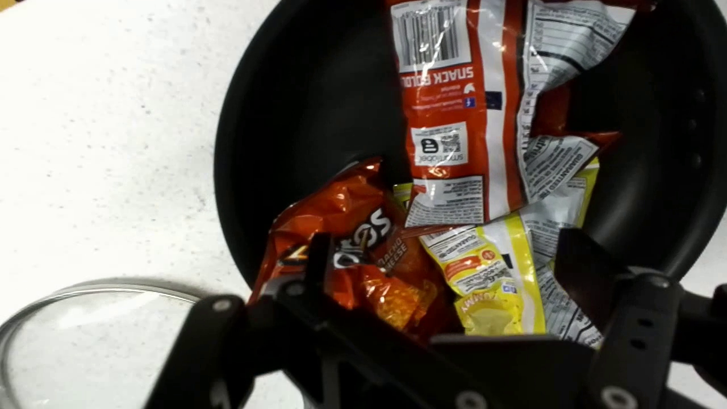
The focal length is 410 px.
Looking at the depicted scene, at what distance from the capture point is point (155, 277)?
12.49 inches

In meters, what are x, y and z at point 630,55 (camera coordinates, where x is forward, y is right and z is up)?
(0.242, 0.154, 0.084)

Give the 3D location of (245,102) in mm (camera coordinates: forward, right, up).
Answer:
(203, -60, 48)

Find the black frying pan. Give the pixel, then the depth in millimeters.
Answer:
(295, 85), 246 millimeters

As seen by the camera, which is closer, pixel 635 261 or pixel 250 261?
pixel 250 261

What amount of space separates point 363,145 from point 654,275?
0.186 metres

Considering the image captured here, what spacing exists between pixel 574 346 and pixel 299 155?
212mm

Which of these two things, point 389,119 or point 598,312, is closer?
point 598,312

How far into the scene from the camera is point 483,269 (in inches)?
10.07

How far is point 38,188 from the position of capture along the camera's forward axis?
283mm

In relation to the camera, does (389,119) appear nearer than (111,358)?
Yes

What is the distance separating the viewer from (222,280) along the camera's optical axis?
1.048ft

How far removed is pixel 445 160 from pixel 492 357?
15.6 cm

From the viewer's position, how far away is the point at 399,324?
0.867ft

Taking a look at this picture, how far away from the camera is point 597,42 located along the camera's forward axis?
0.197 meters

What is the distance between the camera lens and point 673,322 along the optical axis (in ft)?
0.291

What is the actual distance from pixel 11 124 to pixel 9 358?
0.216 m

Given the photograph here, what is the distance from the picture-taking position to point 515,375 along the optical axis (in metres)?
0.082
